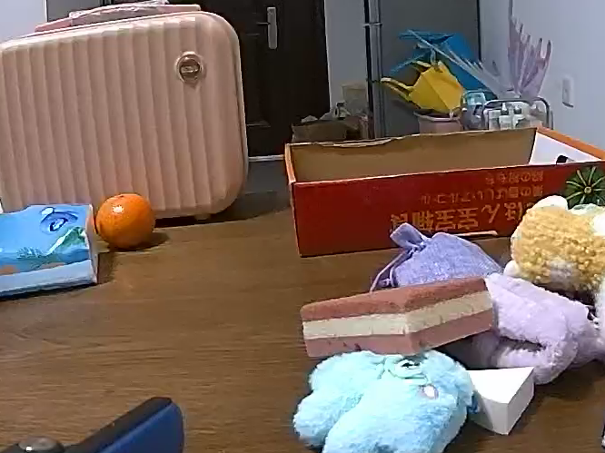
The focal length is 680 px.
- If you crop this photo a little at a time from the bottom edge, which of the light-blue plush at pixel (378,409) or the purple plush at pixel (538,329) gets cut off first?
= the light-blue plush
- To find the white wedge in the image after spotting the pink-and-cream layered sponge, should I look left or right?
= right
- If you number the objects in this photo along a horizontal line so that the white wedge gets a larger number than the light-blue plush at pixel (378,409), do you start counting from the left or right?
= left
- If you cut out the pink-and-cream layered sponge and the purple plush at pixel (538,329) and pasted them in a row keeping their left-to-right order, which would be leftmost, the purple plush at pixel (538,329) or the pink-and-cream layered sponge?
= the pink-and-cream layered sponge
